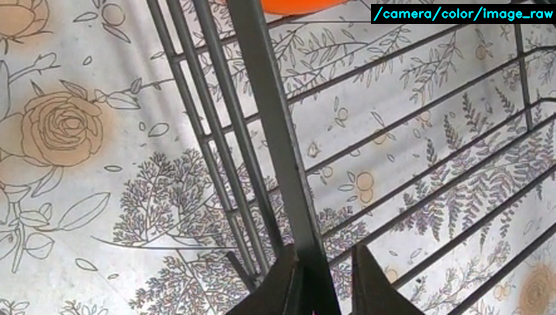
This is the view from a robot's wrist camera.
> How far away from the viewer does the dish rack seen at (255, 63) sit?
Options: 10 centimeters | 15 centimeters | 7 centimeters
10 centimeters
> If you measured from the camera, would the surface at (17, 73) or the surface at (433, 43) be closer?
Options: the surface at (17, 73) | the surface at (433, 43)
the surface at (17, 73)
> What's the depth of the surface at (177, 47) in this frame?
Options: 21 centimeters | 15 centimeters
21 centimeters
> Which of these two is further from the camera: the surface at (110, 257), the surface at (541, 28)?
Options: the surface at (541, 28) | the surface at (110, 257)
the surface at (541, 28)
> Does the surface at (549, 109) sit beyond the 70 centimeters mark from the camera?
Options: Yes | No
No
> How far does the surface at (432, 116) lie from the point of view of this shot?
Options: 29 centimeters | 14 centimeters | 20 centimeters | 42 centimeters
29 centimeters
